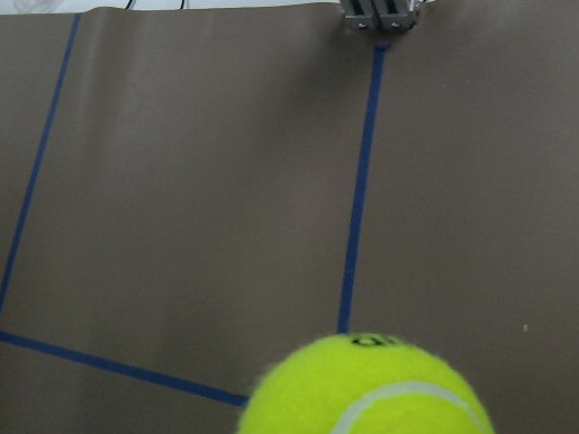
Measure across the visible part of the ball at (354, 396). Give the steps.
Actual span ≈ 6.6 cm
Edges: (252, 396), (476, 396)
Span in pixels = 476 - 252 = 224 px
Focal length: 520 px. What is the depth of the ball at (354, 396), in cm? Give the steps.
Depth = focal length · actual span / span in pixels = 520 · 6.6 / 224 = 15.3 cm
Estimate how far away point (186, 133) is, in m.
0.560
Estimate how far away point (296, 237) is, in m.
0.492
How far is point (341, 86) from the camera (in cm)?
51.4
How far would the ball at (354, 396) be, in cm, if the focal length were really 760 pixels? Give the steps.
Depth = focal length · actual span / span in pixels = 760 · 6.6 / 224 = 22.4 cm
